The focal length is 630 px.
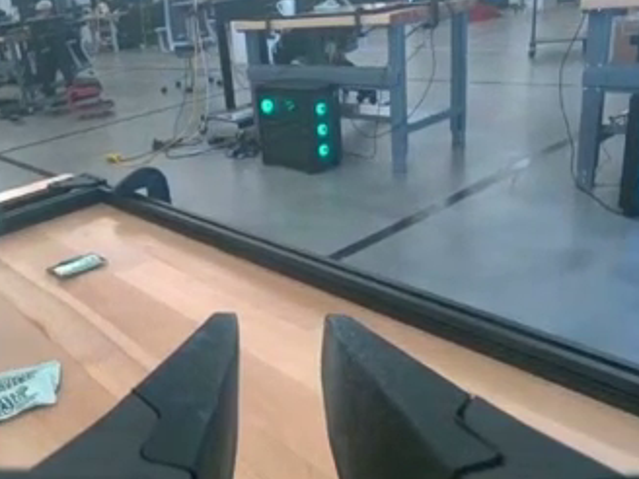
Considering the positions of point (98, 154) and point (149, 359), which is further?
point (98, 154)

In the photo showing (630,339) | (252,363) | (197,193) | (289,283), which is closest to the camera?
(252,363)

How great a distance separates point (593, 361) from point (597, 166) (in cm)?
321.1

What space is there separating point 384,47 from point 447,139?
2.361ft

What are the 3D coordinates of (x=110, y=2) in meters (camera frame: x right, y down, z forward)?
(-1.539, -1.744, 4.466)

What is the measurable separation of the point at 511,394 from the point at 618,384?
0.06 m

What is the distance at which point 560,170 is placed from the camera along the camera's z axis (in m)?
3.48

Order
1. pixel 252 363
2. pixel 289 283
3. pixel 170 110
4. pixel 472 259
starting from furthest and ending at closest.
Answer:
1. pixel 170 110
2. pixel 472 259
3. pixel 289 283
4. pixel 252 363

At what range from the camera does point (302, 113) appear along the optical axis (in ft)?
11.94

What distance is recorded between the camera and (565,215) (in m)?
2.94

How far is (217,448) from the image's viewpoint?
0.07 meters

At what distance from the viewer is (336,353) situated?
96 mm

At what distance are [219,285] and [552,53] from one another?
12.856ft

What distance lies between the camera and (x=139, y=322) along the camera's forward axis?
1.638ft

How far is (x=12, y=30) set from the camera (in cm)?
426.1

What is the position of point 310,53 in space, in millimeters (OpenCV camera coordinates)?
(-66, -1098, 3775)

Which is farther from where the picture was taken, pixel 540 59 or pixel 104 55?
pixel 104 55

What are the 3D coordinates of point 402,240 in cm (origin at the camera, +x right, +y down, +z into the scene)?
(33.8, 0.4, 279.6)

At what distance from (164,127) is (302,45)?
3.938 feet

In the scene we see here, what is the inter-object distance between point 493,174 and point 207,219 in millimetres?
3010

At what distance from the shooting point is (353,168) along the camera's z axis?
12.465 ft

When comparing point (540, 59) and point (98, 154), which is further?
point (540, 59)

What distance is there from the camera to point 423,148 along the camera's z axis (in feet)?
13.19
